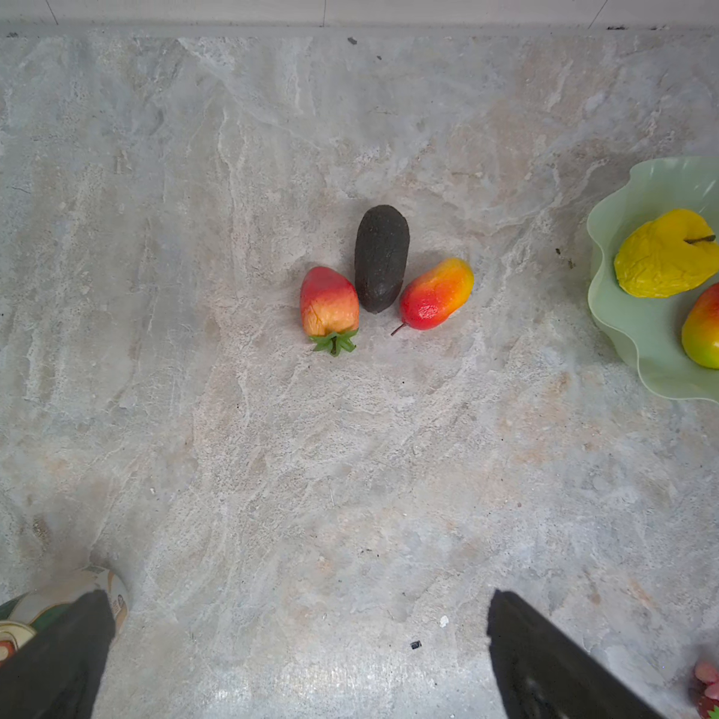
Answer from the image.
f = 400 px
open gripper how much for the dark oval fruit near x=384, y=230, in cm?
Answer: Best guess: 4.7 cm.
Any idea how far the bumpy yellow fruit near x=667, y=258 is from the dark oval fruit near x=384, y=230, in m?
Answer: That's roughly 0.266 m.
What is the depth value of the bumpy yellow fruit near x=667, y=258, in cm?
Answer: About 37.4 cm.
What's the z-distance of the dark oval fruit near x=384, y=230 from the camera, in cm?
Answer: The camera is 36.5 cm from the dark oval fruit near x=384, y=230.
